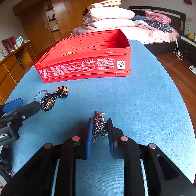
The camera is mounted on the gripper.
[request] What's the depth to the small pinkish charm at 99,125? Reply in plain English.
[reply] The camera is 117 mm from the small pinkish charm at 99,125.
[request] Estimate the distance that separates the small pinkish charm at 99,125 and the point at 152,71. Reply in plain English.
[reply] Looks like 184 mm.
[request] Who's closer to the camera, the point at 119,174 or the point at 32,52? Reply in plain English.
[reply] The point at 119,174 is closer to the camera.
